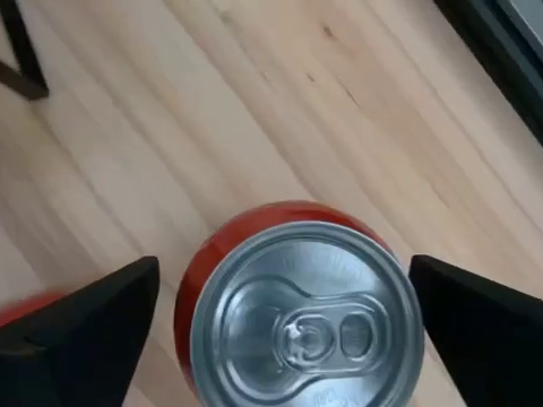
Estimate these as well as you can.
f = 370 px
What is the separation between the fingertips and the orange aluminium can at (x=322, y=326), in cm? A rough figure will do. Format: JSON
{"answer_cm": 2}
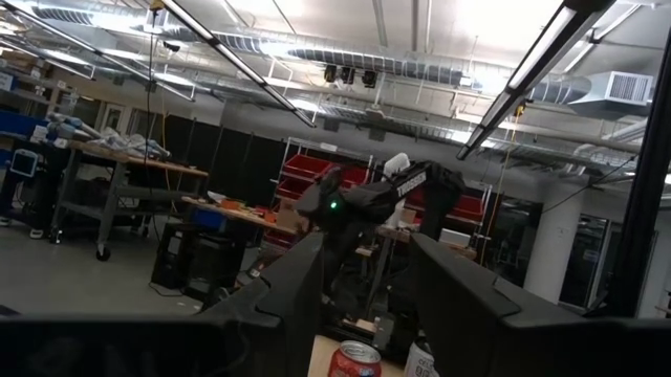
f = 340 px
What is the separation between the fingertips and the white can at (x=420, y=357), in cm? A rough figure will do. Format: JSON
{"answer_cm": 36}
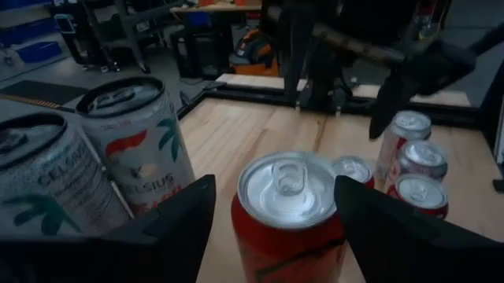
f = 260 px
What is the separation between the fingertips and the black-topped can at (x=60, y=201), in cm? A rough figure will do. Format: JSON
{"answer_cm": 11}
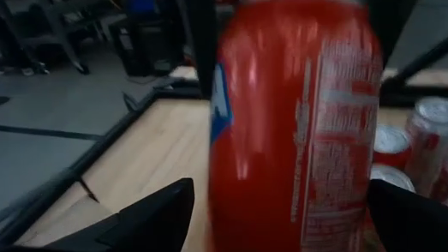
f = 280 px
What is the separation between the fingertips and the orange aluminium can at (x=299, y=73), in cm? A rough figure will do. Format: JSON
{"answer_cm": 5}
